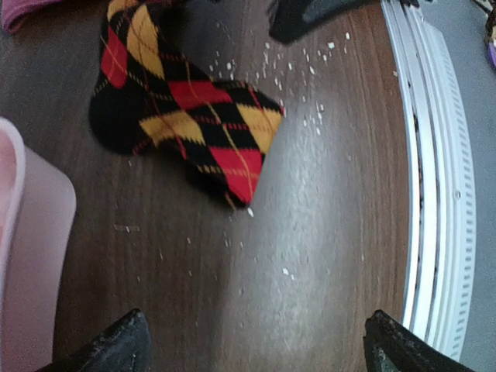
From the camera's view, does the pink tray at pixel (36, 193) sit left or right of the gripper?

left

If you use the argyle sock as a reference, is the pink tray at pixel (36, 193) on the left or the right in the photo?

left

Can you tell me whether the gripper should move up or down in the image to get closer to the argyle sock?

up

